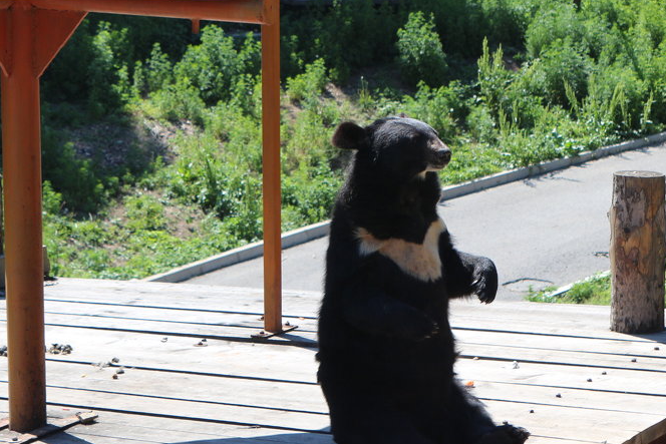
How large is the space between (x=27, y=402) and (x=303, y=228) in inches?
355

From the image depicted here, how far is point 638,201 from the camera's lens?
5.67 metres

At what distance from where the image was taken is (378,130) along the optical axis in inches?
169

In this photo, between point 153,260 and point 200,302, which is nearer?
point 200,302

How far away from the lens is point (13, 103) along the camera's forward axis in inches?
175

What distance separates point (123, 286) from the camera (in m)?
7.25

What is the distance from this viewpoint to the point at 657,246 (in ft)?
18.7

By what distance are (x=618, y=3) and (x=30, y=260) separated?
1575cm

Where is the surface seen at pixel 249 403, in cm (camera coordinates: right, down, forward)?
(-33, 72, 501)

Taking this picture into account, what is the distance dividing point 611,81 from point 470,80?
186cm

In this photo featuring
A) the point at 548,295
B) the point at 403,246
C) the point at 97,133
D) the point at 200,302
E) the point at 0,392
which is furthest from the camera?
the point at 97,133

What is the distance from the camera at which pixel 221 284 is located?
482 inches

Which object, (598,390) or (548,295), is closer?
(598,390)

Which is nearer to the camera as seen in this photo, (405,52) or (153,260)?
(153,260)

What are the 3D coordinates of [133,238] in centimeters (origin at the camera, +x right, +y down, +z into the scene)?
(-209, 17, 1310)

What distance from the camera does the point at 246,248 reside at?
1307 centimetres

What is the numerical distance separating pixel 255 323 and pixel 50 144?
8465mm

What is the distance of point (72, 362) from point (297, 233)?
7.89 metres

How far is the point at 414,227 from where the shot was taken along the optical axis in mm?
4321

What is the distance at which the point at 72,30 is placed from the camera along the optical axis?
461 centimetres

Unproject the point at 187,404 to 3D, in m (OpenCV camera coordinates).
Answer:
(-0.58, 0.73, 5.02)

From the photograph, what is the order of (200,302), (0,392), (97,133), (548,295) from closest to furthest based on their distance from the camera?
(0,392) → (200,302) → (548,295) → (97,133)

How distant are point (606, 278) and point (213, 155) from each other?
5.15 metres
